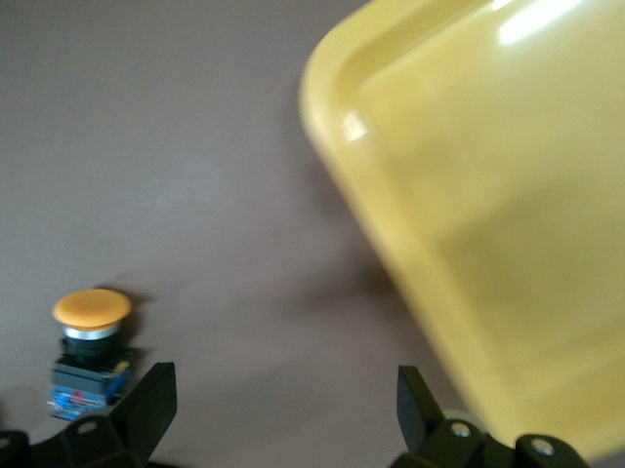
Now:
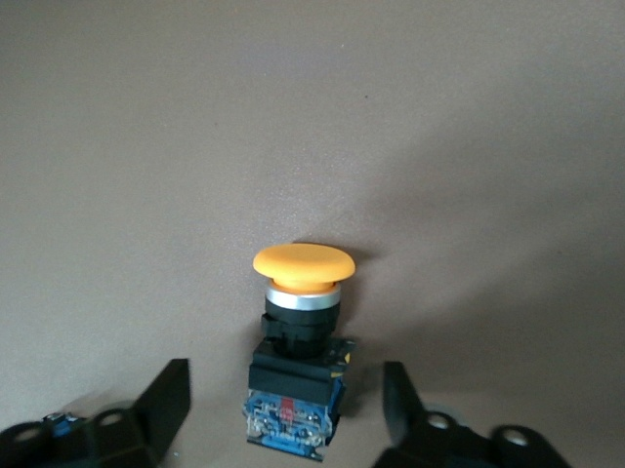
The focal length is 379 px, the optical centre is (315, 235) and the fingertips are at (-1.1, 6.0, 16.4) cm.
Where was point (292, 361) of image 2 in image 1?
[80, 368]
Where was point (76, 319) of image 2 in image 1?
out of view
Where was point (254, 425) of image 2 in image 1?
[54, 406]
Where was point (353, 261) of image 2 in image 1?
[130, 306]
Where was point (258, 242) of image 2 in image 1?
[69, 284]
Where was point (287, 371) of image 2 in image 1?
[76, 375]
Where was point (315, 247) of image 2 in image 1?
[105, 295]
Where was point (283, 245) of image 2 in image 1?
[85, 290]
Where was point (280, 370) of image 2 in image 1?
[72, 373]
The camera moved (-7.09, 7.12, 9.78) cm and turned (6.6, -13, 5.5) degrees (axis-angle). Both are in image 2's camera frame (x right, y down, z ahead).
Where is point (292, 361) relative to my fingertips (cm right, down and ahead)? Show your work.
In image 1: (80, 368)
Lens distortion: small
Without the rotation = (80, 368) rotated by (-6.6, 13, -5.5) degrees = (192, 420)
Disparity in x = 192 − 292 = -100 px
Pixels from centre = 192 − 315 = -123 px
Depth = (focal length × move right − pixels from centre × move ahead) / disparity = (379 × (-7.09) − (-123) × 9.78) / (-100) = (-2687.11 − (-1202.94)) / (-100) = -1484.17 / (-100) = 14.8 cm
Right of the camera = (x − centre x) × depth / focal length = (292 − 315) × 14.8 / 379 = -0.9 cm
Down from the camera = (y − centre y) × depth / focal length = (361 − 235) × 14.8 / 379 = 4.9 cm
From the fingertips = (right, down, depth) − fingertips = (-0.9, 4.9, 14.8) − (-1.1, 6.0, 16.4) = (0.2, -1.1, -1.6) cm
Would the fingertips close on that exact spot? maybe
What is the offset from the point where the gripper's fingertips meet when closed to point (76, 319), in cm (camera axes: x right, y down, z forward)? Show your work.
In image 1: out of view, so can't triangulate
Depth ≈ 21.1 cm
Right of the camera = (x − centre x) × depth / focal length = (76 − 315) × 21.1 / 379 = -13.3 cm
Down from the camera = (y − centre y) × depth / focal length = (319 − 235) × 21.1 / 379 = 4.7 cm
From the fingertips = (right, down, depth) − fingertips = (-13.3, 4.7, 21.1) − (-1.1, 6.0, 16.4) = (-12.2, -1.3, 4.7) cm
Would the fingertips close on that exact spot? no
